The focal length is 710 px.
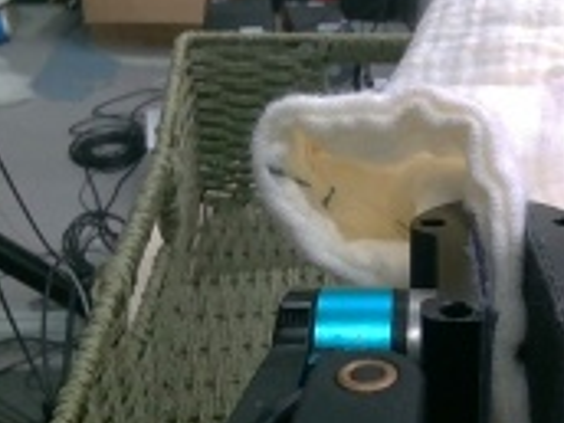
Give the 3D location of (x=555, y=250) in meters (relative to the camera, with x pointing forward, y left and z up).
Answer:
(0.089, -0.036, -0.005)

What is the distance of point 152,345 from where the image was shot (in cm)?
31.2

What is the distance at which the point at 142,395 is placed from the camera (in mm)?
292

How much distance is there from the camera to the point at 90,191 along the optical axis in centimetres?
184.7

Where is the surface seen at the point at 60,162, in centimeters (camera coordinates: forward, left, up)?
(197.7, 55.2, 12.4)

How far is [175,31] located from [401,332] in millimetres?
2628

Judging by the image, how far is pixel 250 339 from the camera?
38.2 centimetres

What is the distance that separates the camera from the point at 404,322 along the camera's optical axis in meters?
0.081

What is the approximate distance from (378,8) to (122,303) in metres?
2.733

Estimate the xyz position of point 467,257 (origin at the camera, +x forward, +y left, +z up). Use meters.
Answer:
(0.096, -0.026, -0.006)

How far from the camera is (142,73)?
2.455 meters

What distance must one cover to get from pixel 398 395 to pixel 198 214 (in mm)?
409

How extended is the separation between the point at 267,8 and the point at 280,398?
6.015ft

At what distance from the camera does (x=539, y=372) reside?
0.280 ft

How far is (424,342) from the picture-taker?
7.8cm

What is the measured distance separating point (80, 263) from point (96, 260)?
5.0 cm

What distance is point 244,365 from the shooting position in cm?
36.5
